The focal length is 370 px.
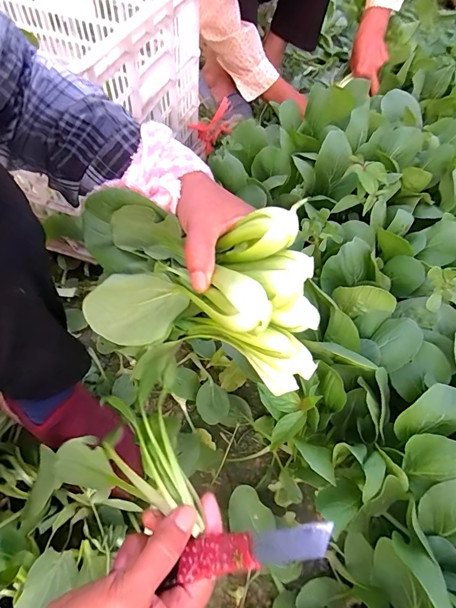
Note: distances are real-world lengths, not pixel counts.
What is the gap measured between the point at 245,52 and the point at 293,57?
0.54 m

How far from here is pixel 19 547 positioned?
1.202ft

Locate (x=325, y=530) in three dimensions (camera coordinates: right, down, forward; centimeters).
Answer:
(5.9, 13.7, 22.3)

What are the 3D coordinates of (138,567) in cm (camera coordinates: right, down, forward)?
(-5.1, 15.2, 21.2)

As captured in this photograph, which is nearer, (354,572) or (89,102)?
(89,102)

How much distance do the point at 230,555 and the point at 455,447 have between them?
9.29 inches

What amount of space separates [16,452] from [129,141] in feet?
1.26

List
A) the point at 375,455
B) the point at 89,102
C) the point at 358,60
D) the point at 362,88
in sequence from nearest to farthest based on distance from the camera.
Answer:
the point at 89,102 < the point at 375,455 < the point at 362,88 < the point at 358,60

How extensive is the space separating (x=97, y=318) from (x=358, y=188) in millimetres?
425

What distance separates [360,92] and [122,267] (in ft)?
1.98

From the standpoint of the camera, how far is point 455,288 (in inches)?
17.62

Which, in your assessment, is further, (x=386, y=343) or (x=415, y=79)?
(x=415, y=79)

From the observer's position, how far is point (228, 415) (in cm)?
50.8

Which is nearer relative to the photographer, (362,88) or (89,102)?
(89,102)

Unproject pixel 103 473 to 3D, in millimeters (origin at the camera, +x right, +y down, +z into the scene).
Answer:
(-103, 140, 305)

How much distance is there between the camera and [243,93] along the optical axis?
0.81 metres

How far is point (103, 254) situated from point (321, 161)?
0.44 meters

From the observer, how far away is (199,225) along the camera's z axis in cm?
27.2

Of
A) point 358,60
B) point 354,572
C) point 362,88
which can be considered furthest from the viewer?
point 358,60

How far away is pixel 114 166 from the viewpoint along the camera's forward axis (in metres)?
0.31

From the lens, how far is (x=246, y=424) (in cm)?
51.5

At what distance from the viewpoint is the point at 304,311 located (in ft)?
0.89

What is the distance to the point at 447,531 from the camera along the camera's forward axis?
0.35 m
